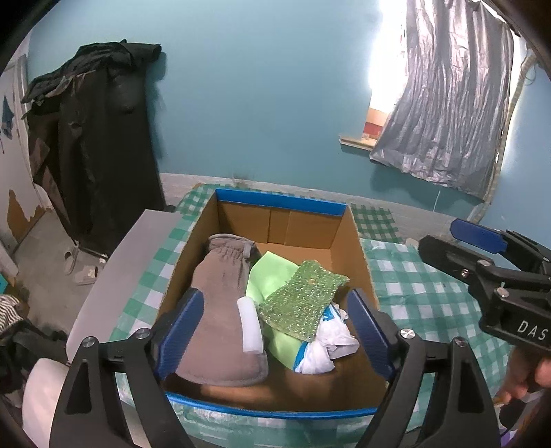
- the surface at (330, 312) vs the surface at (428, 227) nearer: The surface at (330, 312).
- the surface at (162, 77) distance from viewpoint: 73.6 centimetres.
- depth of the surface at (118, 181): 78.6 centimetres.
